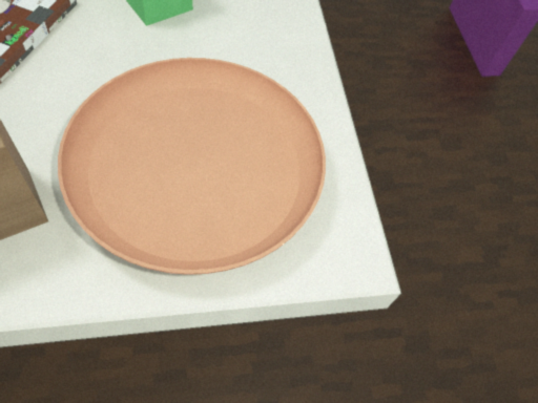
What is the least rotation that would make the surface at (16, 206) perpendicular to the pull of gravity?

Roughly 90 degrees

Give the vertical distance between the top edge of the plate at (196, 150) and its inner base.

Roughly 1.5 cm

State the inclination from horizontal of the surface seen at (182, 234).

Roughly 0 degrees

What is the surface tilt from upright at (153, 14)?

Roughly 0 degrees

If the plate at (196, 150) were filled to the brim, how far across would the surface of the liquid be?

Roughly 15.3 cm

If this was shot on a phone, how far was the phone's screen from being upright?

Roughly 58 degrees

